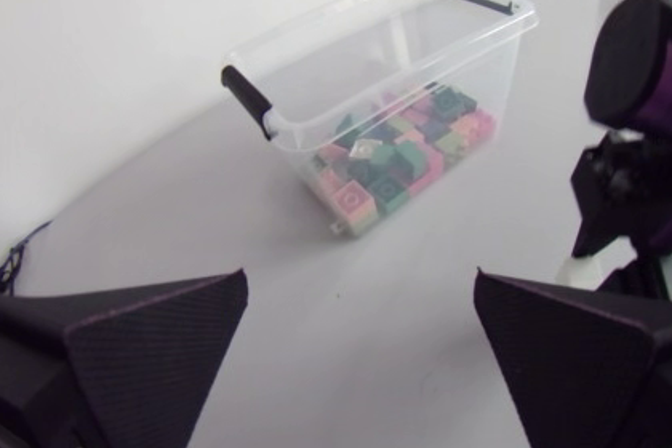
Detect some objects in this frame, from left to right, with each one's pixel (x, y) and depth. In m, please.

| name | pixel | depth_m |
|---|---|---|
| colorful toy building block | [328, 181] | 0.294 |
| colorful toy building block | [330, 154] | 0.274 |
| colorful toy building block | [346, 130] | 0.240 |
| colorful toy building block | [352, 204] | 0.334 |
| colorful toy building block | [362, 172] | 0.311 |
| colorful toy building block | [365, 148] | 0.292 |
| colorful toy building block | [384, 154] | 0.313 |
| colorful toy building block | [389, 194] | 0.361 |
| colorful toy building block | [413, 159] | 0.347 |
| colorful toy building block | [434, 130] | 0.334 |
| colorful toy building block | [436, 165] | 0.384 |
| colorful toy building block | [448, 106] | 0.320 |
| colorful toy building block | [452, 144] | 0.374 |
| colorful toy building block | [469, 127] | 0.373 |
| colorful toy building block | [487, 124] | 0.394 |

